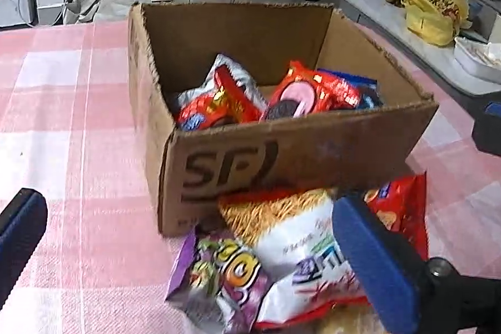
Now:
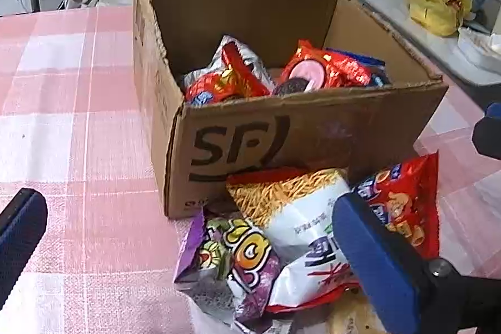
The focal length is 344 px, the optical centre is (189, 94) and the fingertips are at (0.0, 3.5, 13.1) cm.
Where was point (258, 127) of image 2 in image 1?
[248, 151]
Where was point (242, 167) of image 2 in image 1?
[233, 188]
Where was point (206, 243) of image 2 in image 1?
[197, 263]
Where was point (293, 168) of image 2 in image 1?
[283, 188]
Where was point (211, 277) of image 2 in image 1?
[200, 295]
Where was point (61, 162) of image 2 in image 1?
[58, 180]
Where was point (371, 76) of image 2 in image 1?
[362, 97]
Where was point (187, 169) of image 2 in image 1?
[179, 191]
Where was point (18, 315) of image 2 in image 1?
[16, 328]
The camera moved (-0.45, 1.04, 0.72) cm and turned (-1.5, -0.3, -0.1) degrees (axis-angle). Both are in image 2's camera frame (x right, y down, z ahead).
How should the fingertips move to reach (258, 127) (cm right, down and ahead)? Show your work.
Match in image 1: (248, 151)
Lens distortion: small
Without the rotation = (248, 151) rotated by (1.5, 0.3, 0.1) degrees = (250, 142)
Parallax in y = 142 − 127 = 15 px
Pixels from centre = 142 − 94 = 48 px
Depth = (focal length × move down − pixels from centre × move ahead) / parallax = (344 × 1.04 − 48 × 0.72) / 15 = (357.76 − 34.56) / 15 = 323.2 / 15 = 21.5 cm
Right of the camera = (x − centre x) × depth / focal length = (258 − 189) × 21.5 / 344 = 4.3 cm
Down from the camera = (y − centre y) × depth / focal length = (127 − 94) × 21.5 / 344 = 2.1 cm
Offset = (right, down, depth) − fingertips = (4.3, 2.1, 21.5) − (0.0, 3.5, 13.1) = (4.3, -1.4, 8.4) cm
Is that point where the fingertips would close? no
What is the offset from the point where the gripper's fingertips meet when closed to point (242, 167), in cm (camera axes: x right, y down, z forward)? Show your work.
Match in image 1: (233, 188)
Lens distortion: too large to triangulate
Depth by eye ≈ 23.5 cm
Right of the camera ≈ 3.8 cm
Down from the camera ≈ 5.1 cm
Offset = (right, down, depth) − fingertips = (3.8, 5.1, 23.5) − (0.0, 3.5, 13.1) = (3.8, 1.6, 10.4) cm
Is that point where the fingertips would close? no
